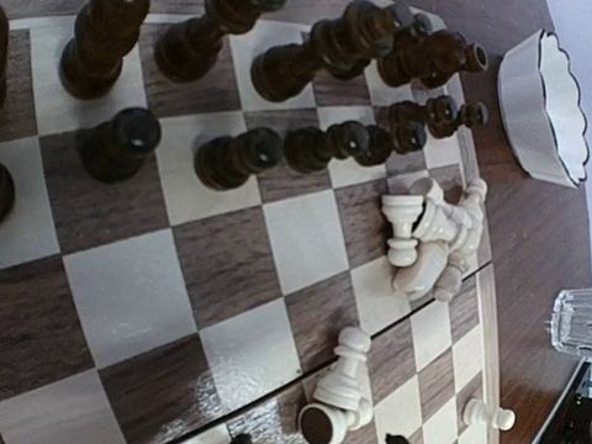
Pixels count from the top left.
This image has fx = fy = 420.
Taking depth into account, the spot at pixel (300, 402) and the spot at pixel (32, 98) are 12.2 centimetres apart.
The camera sees the spot at pixel (357, 8) at a depth of 9.5 centimetres.
Out of the spot at pixel (554, 440) and the spot at pixel (69, 107), closest to the camera is the spot at pixel (69, 107).
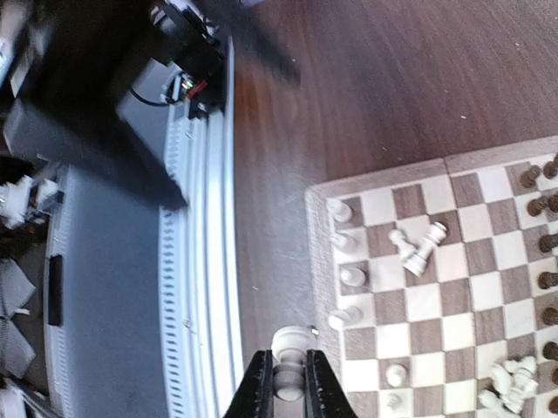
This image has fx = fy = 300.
Taking depth into account, the spot at pixel (268, 311) and the spot at pixel (459, 343) are 19.7 centimetres apart.
The camera sees the spot at pixel (262, 299) at a depth of 31.4 centimetres.
Out of the spot at pixel (249, 113) and the spot at pixel (289, 308), closest to the camera is the spot at pixel (289, 308).
